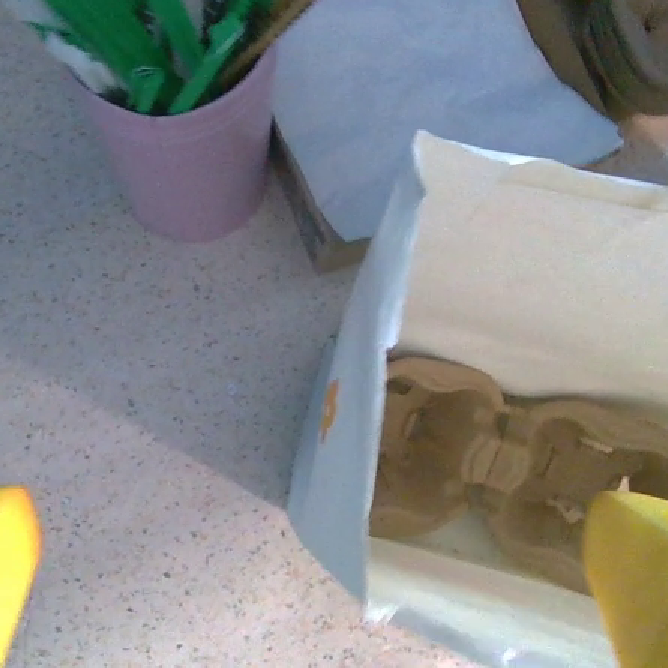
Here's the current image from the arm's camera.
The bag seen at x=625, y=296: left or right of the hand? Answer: Right
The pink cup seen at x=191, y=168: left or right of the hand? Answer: Left
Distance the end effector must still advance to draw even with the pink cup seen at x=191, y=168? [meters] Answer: 0.227 m
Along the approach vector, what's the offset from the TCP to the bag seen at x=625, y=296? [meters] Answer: 0.120 m
